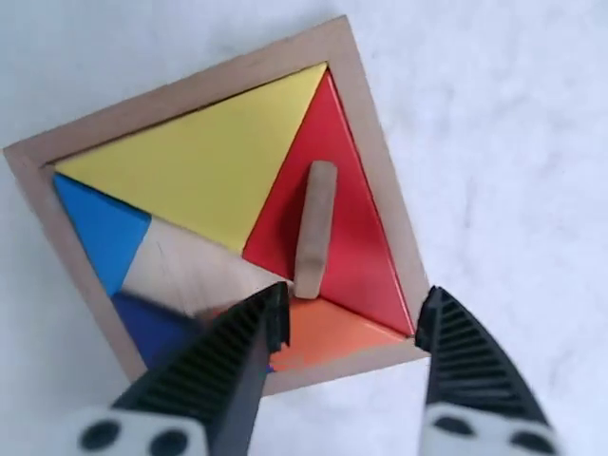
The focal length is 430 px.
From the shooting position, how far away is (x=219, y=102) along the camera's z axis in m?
0.133

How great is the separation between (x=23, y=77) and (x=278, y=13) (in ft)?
0.286

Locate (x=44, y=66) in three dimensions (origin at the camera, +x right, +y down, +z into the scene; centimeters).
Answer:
(-8.8, -5.3, 13.9)

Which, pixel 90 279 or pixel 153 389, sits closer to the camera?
pixel 153 389

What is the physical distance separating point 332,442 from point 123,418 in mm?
130

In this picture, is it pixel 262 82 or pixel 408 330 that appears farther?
pixel 408 330

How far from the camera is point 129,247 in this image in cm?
15.6

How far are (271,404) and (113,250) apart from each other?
0.290 ft

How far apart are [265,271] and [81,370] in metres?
0.094

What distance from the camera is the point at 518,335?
0.161m

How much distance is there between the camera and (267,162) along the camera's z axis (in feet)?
0.448

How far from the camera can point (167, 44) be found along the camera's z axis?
0.134 metres

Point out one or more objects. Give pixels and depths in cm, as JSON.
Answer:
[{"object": "tray", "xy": [191, 90], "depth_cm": 13.1}, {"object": "red triangle", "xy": [361, 257], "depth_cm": 14.6}, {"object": "yellow triangle", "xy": [204, 166], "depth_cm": 13.8}]

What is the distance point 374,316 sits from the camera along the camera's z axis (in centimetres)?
15.3

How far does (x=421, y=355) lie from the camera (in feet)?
0.518

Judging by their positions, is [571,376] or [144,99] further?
[571,376]

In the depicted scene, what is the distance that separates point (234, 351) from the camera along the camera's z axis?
9.8 centimetres

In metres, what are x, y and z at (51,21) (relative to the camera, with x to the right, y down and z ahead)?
(-0.083, -0.065, 0.134)
